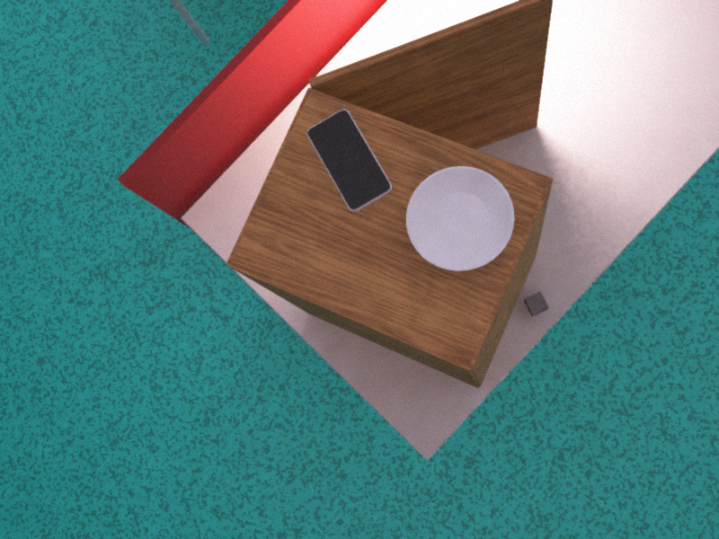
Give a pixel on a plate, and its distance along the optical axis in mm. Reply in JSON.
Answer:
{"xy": [460, 218], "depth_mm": 1185}

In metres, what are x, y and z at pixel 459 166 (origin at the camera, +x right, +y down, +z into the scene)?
(0.142, -0.146, 1.178)

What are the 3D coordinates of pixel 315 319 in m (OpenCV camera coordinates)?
(-0.093, 0.106, 1.771)

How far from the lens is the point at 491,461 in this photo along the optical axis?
7.964 ft

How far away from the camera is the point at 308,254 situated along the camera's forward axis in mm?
1216

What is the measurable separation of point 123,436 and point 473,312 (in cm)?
177.8

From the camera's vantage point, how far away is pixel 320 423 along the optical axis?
2528 mm

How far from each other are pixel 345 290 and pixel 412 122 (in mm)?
459

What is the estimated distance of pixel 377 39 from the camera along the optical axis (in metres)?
1.87

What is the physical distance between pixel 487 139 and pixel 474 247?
62.9 centimetres

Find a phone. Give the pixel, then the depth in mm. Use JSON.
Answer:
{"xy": [349, 160], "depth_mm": 1224}

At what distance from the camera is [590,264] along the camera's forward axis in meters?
1.70

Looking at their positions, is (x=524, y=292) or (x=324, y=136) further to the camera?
(x=524, y=292)

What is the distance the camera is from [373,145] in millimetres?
1230

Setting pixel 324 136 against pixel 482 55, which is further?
pixel 482 55

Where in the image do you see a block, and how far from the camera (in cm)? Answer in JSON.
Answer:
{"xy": [536, 304], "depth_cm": 166.7}

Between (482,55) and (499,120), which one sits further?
(499,120)

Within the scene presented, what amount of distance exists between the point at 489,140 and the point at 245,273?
742 mm

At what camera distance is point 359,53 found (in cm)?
186.7

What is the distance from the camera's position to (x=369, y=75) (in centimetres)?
128.9
